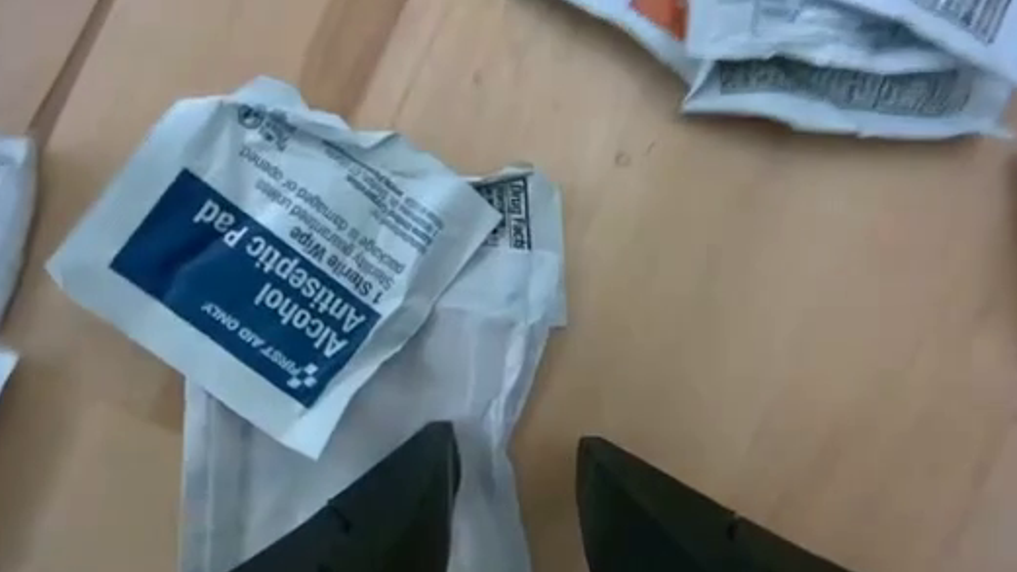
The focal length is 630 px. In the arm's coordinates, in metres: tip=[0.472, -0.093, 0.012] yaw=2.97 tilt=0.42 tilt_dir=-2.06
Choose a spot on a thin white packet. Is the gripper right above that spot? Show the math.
Thin white packet: at (274, 241)
Going straight down, the gripper lands at: (504, 462)
Offset right in the picture ≈ -0.039 m
Offset up in the picture ≈ 0.036 m
Picture right, in the arm's axes = (cos(yaw), sin(yaw)) = (cos(2.97), sin(2.97)) = (-0.985, 0.171)
Picture up, in the arm's axes = (-sin(yaw), cos(yaw)) = (-0.171, -0.985)
Move = offset right × picture right + offset up × picture up = -0.039 × (-0.985, 0.171) + 0.036 × (-0.171, -0.985) = (0.032, -0.042) m
New position = tip + move = (0.472, -0.093) + (0.032, -0.042) = (0.504, -0.135) m
Length of the move = √(0.032² + (-0.042)²) = 0.053 m
Lined up (within 0.02 m)? 0.053 ≥ 0.02, so no
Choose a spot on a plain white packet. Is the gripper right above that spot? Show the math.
Plain white packet: at (828, 100)
Going straight down, the gripper lands at: (504, 462)
Offset right in the picture ≈ 0.054 m
Offset up in the picture ≈ 0.062 m
Picture right, in the arm's axes = (cos(yaw), sin(yaw)) = (cos(2.97), sin(2.97)) = (-0.985, 0.171)
Picture up, in the arm's axes = (-sin(yaw), cos(yaw)) = (-0.171, -0.985)
Move = offset right × picture right + offset up × picture up = 0.054 × (-0.985, 0.171) + 0.062 × (-0.171, -0.985) = (-0.064, -0.052) m
New position = tip + move = (0.472, -0.093) + (-0.064, -0.052) = (0.408, -0.145) m
Length of the move = √((-0.064)² + (-0.052)²) = 0.082 m
Lined up (within 0.02 m)? 0.082 ≥ 0.02, so no
